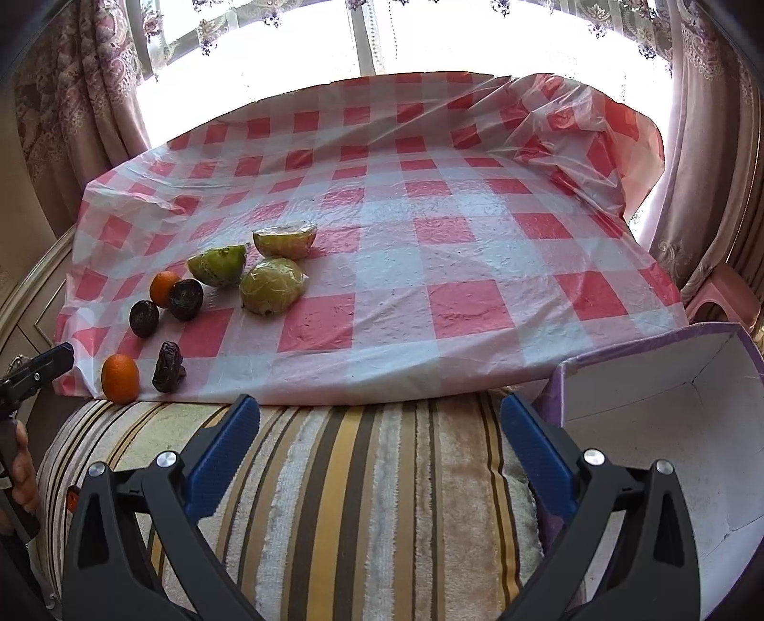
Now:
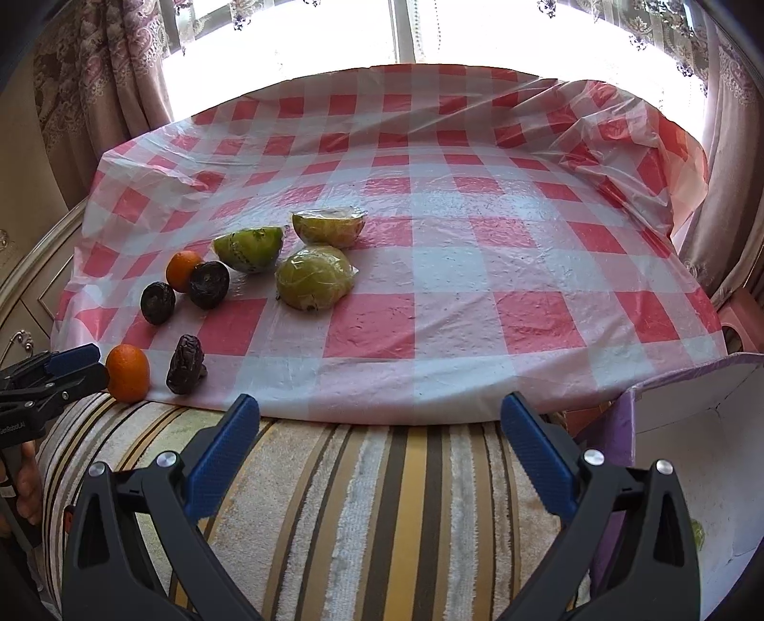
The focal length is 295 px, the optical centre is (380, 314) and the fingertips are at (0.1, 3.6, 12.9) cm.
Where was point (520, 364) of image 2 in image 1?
[445, 347]
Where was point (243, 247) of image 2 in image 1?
[211, 265]
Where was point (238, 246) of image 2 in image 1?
[207, 264]
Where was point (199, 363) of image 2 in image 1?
[178, 364]
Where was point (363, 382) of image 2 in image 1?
[307, 370]
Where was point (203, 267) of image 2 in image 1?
[180, 284]
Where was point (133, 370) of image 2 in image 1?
[125, 374]
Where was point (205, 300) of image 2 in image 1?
[183, 313]
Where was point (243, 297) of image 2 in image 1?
[215, 308]
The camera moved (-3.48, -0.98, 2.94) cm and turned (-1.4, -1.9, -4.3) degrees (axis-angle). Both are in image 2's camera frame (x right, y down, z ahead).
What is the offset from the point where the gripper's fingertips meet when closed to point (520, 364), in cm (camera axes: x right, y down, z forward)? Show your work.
Same point in image 1: (445, 347)
Lens distortion: too large to triangulate
Estimated depth ≈ 15.6 cm
Right of the camera ≈ 8.1 cm
Down from the camera ≈ 2.9 cm
From the fingertips = (right, down, depth) - fingertips = (8.1, 2.9, 15.6) - (0.1, 3.6, 12.9) = (8.0, -0.7, 2.7) cm
Between the fingers? no
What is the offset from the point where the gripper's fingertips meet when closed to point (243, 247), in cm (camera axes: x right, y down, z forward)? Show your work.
Same point in image 1: (211, 265)
Lens distortion: too large to triangulate
Estimated depth ≈ 20.6 cm
Right of the camera ≈ -10.6 cm
Down from the camera ≈ -5.2 cm
From the fingertips = (right, down, depth) - fingertips = (-10.6, -5.2, 20.6) - (0.1, 3.6, 12.9) = (-10.7, -8.8, 7.7) cm
Between the fingers? no
